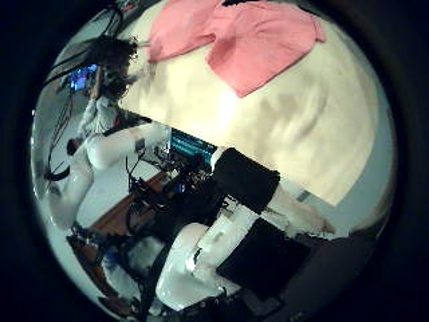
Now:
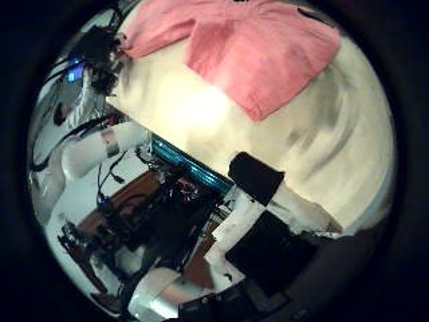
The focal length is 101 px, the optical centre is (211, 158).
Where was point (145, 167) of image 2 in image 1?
[151, 172]
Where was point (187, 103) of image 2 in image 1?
[206, 106]
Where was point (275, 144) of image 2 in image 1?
[265, 127]
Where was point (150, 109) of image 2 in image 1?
[174, 111]
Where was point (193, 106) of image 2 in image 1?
[211, 108]
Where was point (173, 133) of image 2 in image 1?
[195, 128]
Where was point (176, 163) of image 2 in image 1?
[192, 155]
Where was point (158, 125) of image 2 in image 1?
[182, 123]
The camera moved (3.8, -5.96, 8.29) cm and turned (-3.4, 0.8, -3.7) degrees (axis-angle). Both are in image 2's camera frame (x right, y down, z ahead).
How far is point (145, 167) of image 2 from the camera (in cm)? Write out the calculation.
In image 1: (151, 172)
Lens distortion: too large to triangulate
Estimated depth ≈ 161.0 cm
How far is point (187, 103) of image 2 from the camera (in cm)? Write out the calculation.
In image 1: (206, 106)
Lens distortion: too large to triangulate
Estimated depth ≈ 17.1 cm
